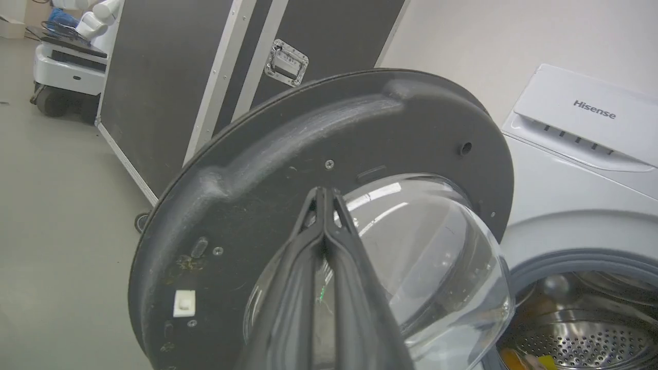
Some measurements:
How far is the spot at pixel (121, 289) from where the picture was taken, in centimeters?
Maybe 69.2 centimeters.
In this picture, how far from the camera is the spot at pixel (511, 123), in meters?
Depth: 0.423 meters.
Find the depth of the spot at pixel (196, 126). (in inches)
Maybe 23.9 inches.
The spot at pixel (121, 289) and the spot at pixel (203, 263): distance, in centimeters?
They're about 75.3 centimeters apart.
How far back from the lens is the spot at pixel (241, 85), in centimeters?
The depth is 59.1 centimeters.
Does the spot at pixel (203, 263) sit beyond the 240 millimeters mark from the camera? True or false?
False.
